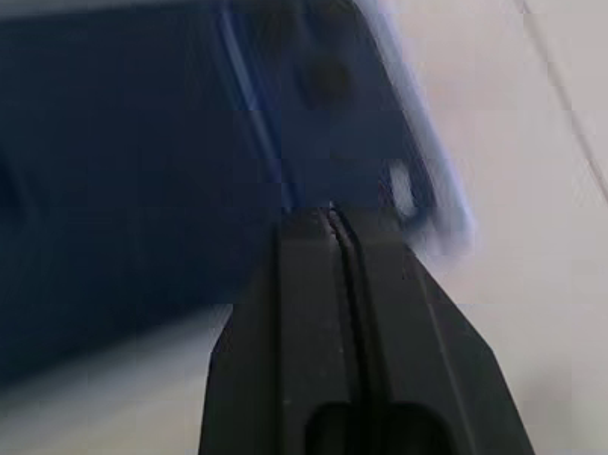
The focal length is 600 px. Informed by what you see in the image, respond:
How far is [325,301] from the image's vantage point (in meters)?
0.069

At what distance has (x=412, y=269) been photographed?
7.3 centimetres

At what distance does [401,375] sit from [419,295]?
12 mm

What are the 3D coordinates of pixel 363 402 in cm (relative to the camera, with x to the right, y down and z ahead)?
(0.6, 1.8, 6.2)

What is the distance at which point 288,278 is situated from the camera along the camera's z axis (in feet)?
0.234

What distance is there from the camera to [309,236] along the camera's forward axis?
3.14 inches

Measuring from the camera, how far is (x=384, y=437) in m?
0.061

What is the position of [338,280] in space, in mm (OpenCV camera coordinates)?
(4, 6, 74)

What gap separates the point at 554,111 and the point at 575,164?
0.021 m

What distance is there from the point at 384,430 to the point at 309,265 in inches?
0.84

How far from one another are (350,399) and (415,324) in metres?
0.012

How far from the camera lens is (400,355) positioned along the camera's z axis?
63 mm

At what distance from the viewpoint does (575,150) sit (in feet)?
0.720

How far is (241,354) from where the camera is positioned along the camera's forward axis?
2.60 inches

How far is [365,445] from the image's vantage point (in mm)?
64

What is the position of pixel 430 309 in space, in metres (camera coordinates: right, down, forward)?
(0.014, 0.009, 0.070)
